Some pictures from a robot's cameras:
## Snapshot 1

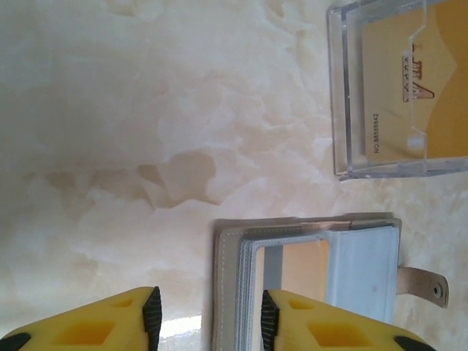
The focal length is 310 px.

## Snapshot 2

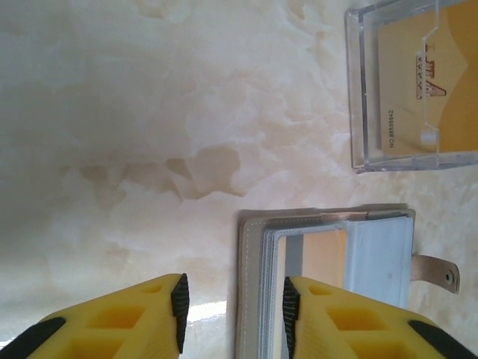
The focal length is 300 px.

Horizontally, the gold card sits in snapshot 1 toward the right.
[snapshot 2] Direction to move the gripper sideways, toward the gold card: right.
